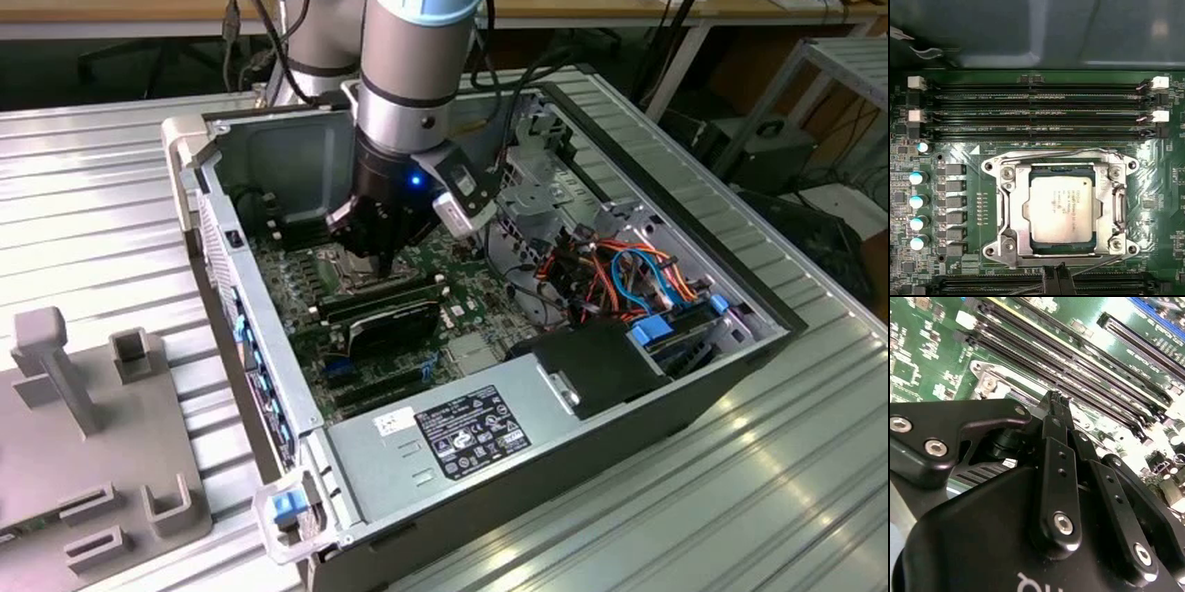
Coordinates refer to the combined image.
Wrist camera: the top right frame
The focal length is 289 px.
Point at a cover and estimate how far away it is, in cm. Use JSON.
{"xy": [1014, 211], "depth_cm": 18.3}
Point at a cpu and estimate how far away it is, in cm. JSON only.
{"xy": [1061, 211], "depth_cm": 18.2}
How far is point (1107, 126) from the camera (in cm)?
18.8
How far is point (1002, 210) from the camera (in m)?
0.186
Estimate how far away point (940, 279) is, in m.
0.183
